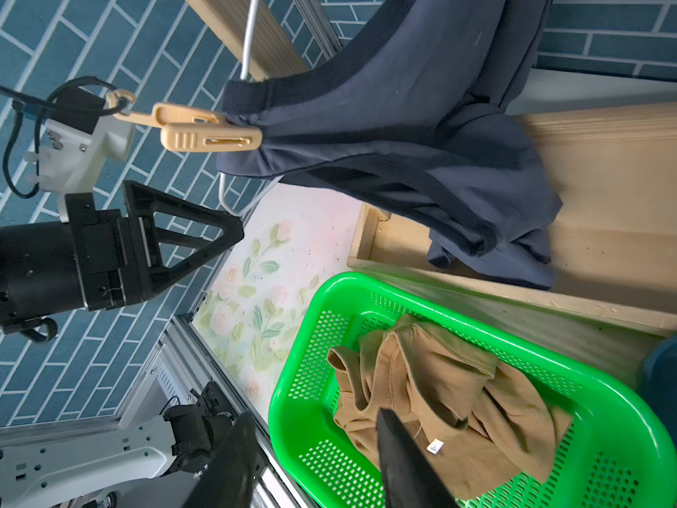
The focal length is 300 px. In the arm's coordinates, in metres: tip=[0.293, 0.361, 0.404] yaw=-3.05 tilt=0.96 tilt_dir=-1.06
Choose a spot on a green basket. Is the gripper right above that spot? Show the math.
Green basket: at (616, 459)
Spot straight below the gripper: (447, 394)
Error right in the image ≈ 0.138 m
Error up in the image ≈ -0.052 m
Image right, in the arm's axes = (cos(yaw), sin(yaw)) = (cos(-3.05), sin(-3.05)) = (-0.996, -0.091)
Image up, in the arm's axes = (-sin(yaw), cos(yaw)) = (0.091, -0.996)
Move = error right * image right + error up * image up = 0.138 * (-0.996, -0.091) + (-0.052) * (0.091, -0.996) = (-0.142, 0.039) m
Goal = tip + move = (0.293, 0.361) + (-0.142, 0.039) = (0.151, 0.400) m
Distance to move = sqrt((-0.142)^2 + 0.039^2) = 0.147 m
Lined up (within 0.02 m)? 0.147 >= 0.02, so no
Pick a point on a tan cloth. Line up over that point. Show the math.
Tan cloth: at (463, 400)
Spot straight below the gripper: (447, 394)
Error right in the image ≈ 0.016 m
Error up in the image ≈ -0.004 m
Image right, in the arm's axes = (cos(yaw), sin(yaw)) = (cos(-3.05), sin(-3.05)) = (-0.996, -0.091)
Image up, in the arm's axes = (-sin(yaw), cos(yaw)) = (0.091, -0.996)
Move = error right * image right + error up * image up = 0.016 * (-0.996, -0.091) + (-0.004) * (0.091, -0.996) = (-0.016, 0.003) m
Goal = tip + move = (0.293, 0.361) + (-0.016, 0.003) = (0.277, 0.364) m
Distance to move = sqrt((-0.016)^2 + 0.003^2) = 0.016 m
Already lined up (within 0.02 m)? 0.016 < 0.02, so yes
